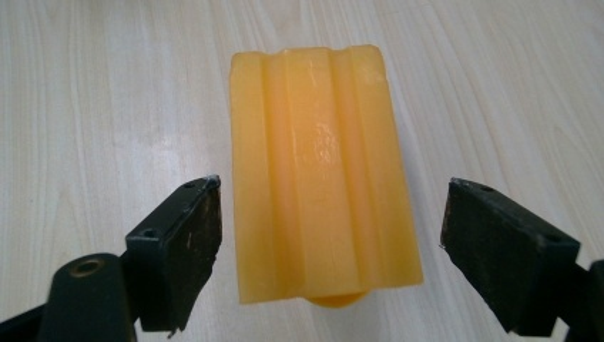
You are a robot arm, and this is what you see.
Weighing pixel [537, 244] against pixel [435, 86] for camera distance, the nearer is pixel [537, 244].
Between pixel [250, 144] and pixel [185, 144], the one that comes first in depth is pixel [250, 144].
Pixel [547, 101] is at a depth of 23.5 cm.
